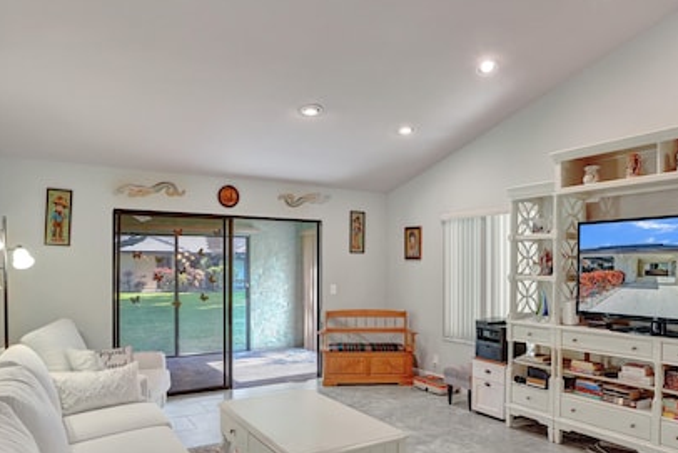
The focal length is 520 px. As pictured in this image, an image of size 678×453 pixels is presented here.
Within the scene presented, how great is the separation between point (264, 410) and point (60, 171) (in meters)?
3.29

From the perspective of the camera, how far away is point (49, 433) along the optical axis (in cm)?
202

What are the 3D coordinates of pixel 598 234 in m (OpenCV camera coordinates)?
(1.91, 0.06, 3.69)

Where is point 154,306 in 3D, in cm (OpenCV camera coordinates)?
(-190, 84, 542)

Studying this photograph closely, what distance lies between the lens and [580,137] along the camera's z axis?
420 centimetres

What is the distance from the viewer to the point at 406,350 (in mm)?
5698

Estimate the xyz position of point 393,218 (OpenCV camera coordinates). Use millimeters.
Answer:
(708, -95, 6609)

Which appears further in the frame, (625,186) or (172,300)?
(172,300)

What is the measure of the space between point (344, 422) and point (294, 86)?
2.52 meters

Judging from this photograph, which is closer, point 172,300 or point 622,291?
point 622,291

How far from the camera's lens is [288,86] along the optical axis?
4060mm

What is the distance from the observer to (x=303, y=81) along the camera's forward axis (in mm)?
4016

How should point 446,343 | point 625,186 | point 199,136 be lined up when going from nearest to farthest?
1. point 625,186
2. point 199,136
3. point 446,343

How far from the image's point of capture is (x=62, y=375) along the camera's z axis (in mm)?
3407

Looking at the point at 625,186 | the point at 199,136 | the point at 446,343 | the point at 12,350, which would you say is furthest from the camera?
the point at 446,343

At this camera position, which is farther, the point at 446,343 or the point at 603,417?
the point at 446,343

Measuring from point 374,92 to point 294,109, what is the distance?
688mm

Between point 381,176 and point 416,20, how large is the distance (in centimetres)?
281

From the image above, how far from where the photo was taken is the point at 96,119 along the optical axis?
4304mm

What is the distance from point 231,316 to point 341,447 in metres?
3.43

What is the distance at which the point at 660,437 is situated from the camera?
3084 mm

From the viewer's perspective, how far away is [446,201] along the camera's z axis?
18.6 ft

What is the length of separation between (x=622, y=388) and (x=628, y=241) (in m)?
1.04
